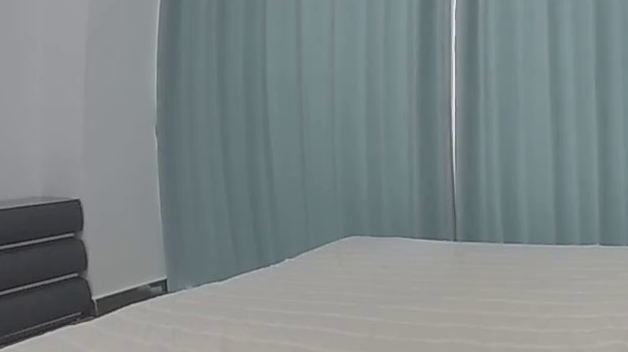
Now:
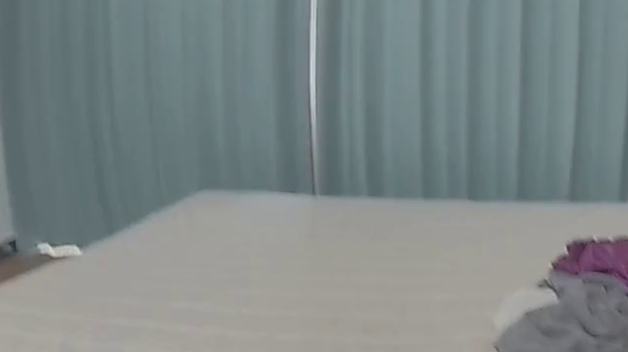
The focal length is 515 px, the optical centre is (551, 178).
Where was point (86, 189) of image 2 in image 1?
[237, 236]
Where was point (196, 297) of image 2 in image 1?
[348, 310]
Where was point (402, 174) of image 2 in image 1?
[537, 222]
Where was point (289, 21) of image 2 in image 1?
[429, 82]
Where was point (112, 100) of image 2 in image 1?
[266, 156]
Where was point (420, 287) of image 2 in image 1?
[559, 307]
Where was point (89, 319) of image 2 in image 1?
[247, 322]
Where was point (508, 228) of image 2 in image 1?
out of view
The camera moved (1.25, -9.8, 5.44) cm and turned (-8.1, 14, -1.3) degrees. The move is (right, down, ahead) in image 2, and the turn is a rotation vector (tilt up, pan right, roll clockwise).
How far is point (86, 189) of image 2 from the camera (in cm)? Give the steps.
Same point in image 1: (237, 236)
Lens distortion: too large to triangulate
Estimated depth: about 176.0 cm
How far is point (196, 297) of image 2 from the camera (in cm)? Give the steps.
Same point in image 1: (348, 310)
Lens distortion: too large to triangulate
Estimated depth: about 82.3 cm
